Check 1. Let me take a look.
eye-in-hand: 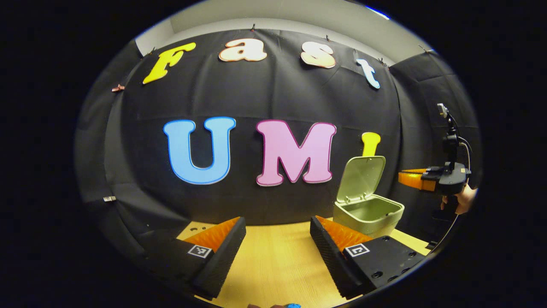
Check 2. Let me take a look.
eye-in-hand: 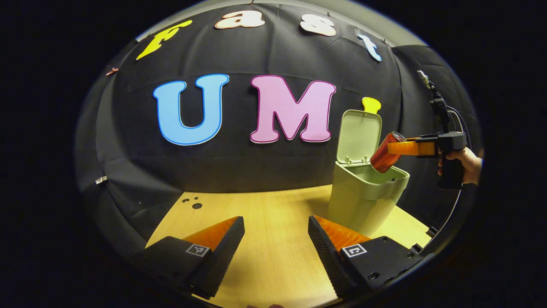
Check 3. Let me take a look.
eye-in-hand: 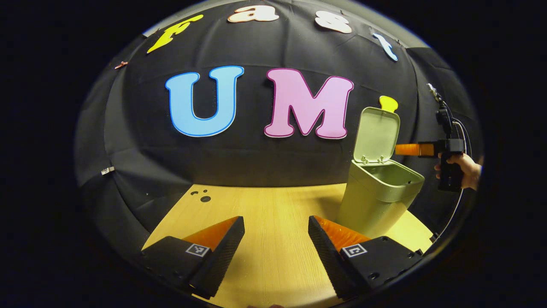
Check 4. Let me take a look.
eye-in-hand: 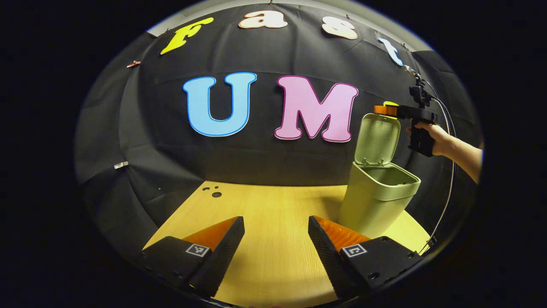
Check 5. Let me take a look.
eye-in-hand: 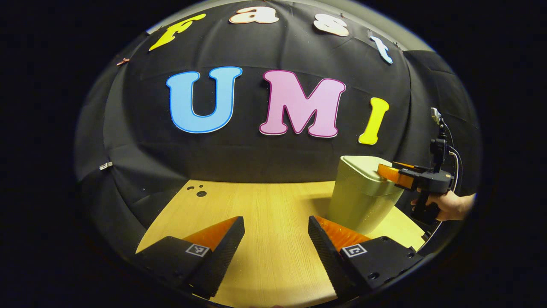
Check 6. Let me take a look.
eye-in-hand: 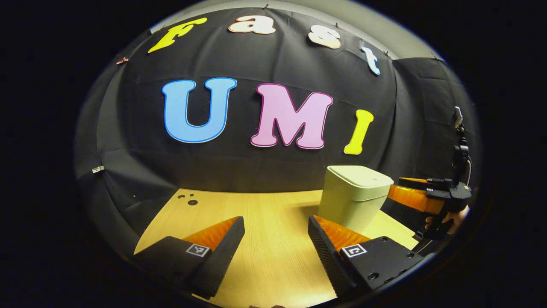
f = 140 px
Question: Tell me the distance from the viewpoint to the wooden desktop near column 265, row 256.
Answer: 0.318 m.

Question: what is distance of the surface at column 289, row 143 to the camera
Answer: 0.613 m.

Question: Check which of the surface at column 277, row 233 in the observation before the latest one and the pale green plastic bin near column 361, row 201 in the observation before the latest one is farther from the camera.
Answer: The surface at column 277, row 233 in the observation before the latest one.

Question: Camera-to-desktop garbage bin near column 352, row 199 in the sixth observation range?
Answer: 0.310 m.

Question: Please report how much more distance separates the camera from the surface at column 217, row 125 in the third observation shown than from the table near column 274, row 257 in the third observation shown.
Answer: 0.172 m.

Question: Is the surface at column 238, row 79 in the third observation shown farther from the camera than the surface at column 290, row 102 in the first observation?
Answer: No.

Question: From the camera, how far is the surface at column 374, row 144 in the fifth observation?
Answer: 0.612 m.

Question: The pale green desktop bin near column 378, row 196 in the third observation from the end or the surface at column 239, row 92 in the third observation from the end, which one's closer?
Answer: The pale green desktop bin near column 378, row 196 in the third observation from the end.

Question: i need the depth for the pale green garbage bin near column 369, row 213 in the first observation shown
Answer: 0.444 m.

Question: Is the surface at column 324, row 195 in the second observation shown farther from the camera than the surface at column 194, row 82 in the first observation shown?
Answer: Yes.

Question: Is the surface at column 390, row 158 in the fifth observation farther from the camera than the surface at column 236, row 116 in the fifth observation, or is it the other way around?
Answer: The surface at column 390, row 158 in the fifth observation.

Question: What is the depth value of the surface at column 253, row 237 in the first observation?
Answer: 0.571 m.

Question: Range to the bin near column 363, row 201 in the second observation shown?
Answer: 0.264 m.

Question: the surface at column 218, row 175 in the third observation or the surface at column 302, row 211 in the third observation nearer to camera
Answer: The surface at column 302, row 211 in the third observation.

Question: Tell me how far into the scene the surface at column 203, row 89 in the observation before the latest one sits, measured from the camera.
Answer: 0.418 m.

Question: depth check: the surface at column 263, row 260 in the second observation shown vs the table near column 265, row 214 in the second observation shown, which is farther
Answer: The table near column 265, row 214 in the second observation shown.

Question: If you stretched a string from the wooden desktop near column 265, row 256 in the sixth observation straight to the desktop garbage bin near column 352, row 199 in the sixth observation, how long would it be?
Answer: 0.326 m.

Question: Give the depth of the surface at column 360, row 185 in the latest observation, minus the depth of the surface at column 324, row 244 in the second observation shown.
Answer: 0.215 m.

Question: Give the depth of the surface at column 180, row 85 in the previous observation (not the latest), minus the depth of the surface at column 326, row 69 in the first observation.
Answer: -0.145 m.

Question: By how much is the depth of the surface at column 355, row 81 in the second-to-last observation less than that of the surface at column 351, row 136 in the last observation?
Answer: 0.185 m.

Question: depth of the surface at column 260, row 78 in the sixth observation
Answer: 0.465 m.

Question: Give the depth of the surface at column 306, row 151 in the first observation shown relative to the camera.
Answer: 0.580 m.

